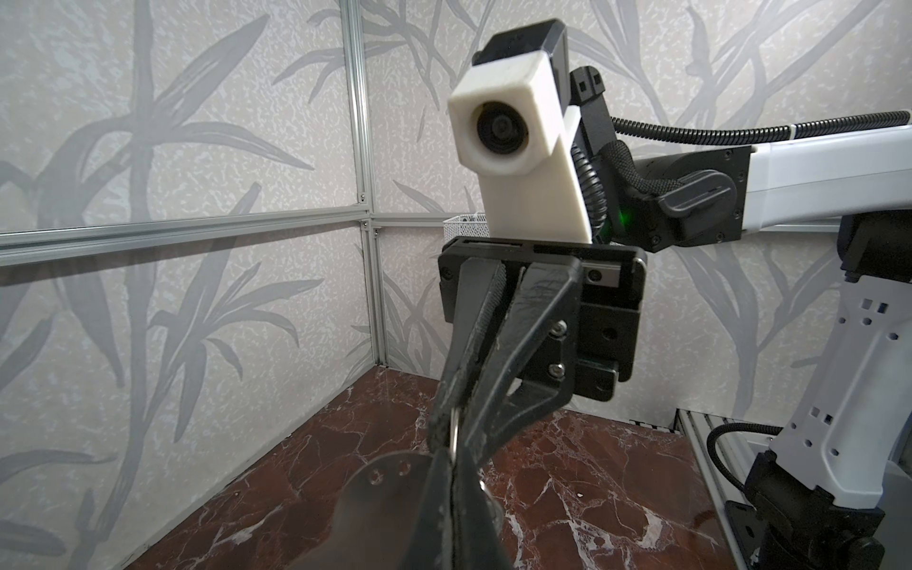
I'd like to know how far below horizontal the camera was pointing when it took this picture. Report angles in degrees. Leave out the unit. 16
